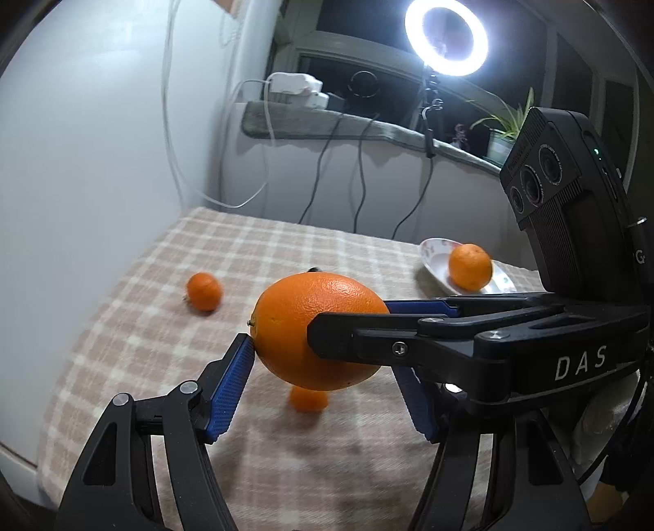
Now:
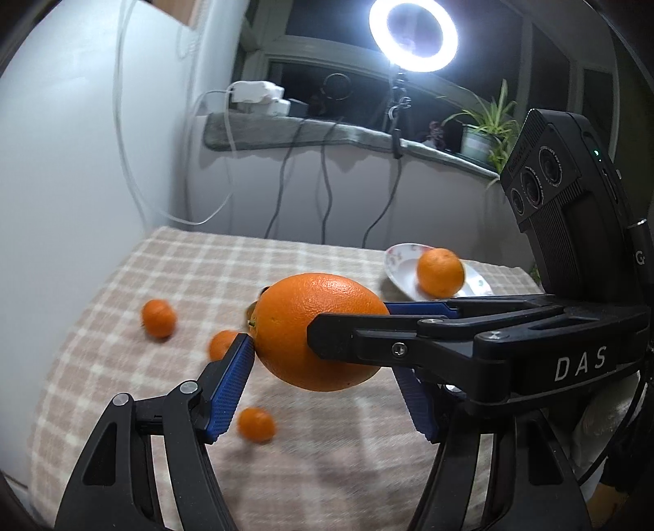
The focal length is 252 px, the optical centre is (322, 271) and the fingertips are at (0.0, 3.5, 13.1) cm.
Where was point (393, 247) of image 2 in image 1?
[427, 241]
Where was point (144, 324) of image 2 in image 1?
[188, 297]
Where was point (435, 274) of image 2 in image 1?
[466, 267]
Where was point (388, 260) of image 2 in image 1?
[423, 252]
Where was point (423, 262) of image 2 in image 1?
[455, 256]
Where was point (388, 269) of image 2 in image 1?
[424, 260]
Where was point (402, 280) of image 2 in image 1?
[435, 272]
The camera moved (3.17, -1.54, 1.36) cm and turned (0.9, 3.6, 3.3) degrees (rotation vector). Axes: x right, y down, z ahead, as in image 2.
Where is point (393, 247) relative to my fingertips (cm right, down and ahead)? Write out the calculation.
Match in image 1: (427, 241)
Lens distortion: too large to triangulate
Depth ≈ 36.6 cm
Right of the camera ≈ 10.7 cm
Down from the camera ≈ -3.6 cm
From the fingertips = (right, down, depth) - fingertips = (10.7, -3.6, 36.6) - (0.0, 3.5, 13.1) = (10.7, -7.1, 23.5) cm
Is that point where the fingertips would close? no
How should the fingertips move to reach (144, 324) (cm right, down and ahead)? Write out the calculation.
Match in image 1: (188, 297)
Lens distortion: too large to triangulate
Depth ≈ 18.9 cm
Right of the camera ≈ -16.6 cm
Down from the camera ≈ 4.9 cm
From the fingertips = (right, down, depth) - fingertips = (-16.6, 4.9, 18.9) - (0.0, 3.5, 13.1) = (-16.6, 1.4, 5.8) cm
Is that point where the fingertips would close? no
